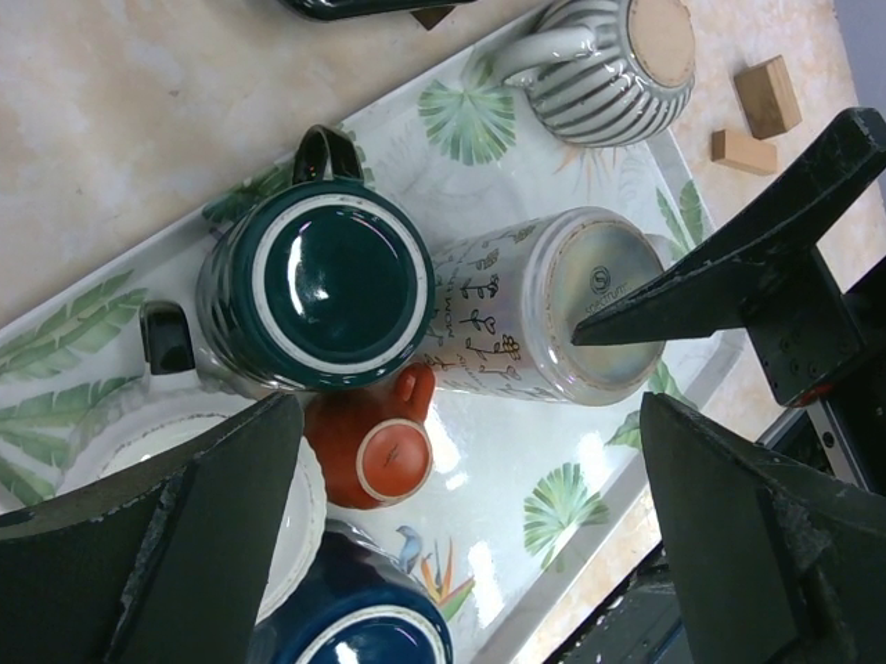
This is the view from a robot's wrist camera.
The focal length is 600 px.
**Question:** If someone said the camera shows the mug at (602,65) on the gripper's left, would you disagree or agree?
**Answer:** disagree

**Question:** To find the mug in a copy of this photo rotated 180 degrees, should you look on the right or left?
**Answer:** left

